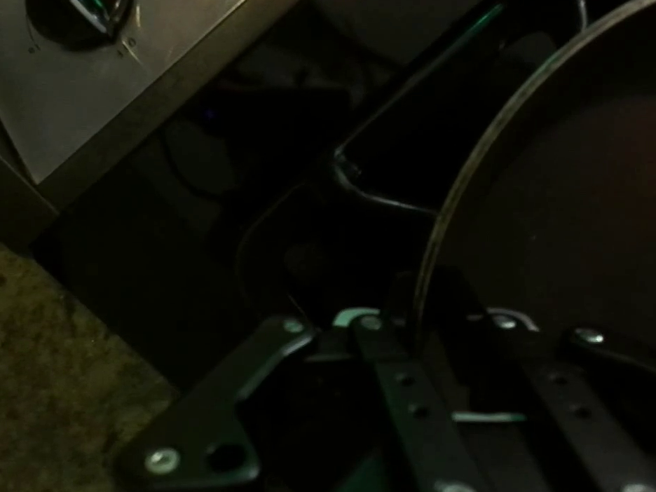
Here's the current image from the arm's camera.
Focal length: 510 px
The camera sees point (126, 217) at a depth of 22.2cm.
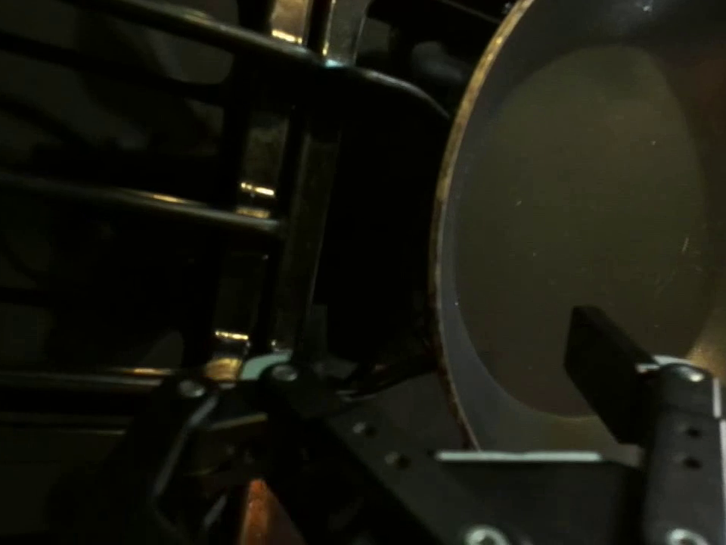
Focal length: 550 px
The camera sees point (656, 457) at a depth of 8.8cm.
